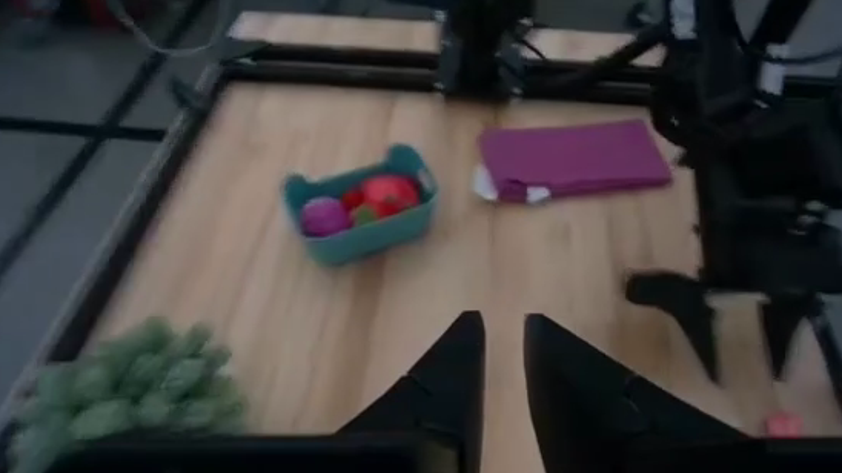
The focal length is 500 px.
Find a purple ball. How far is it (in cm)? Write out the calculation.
Position in the image: (324, 218)
Edges: (301, 216), (348, 216)
Size in pixels = 348 - 301 = 47 px
Real size: about 4.7 cm
Depth = focal length * real size / size in pixels = 500 * 4.7 / 47 = 50.0 cm
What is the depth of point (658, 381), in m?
0.468
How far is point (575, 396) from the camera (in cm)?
7.1
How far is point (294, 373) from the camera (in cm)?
46.1
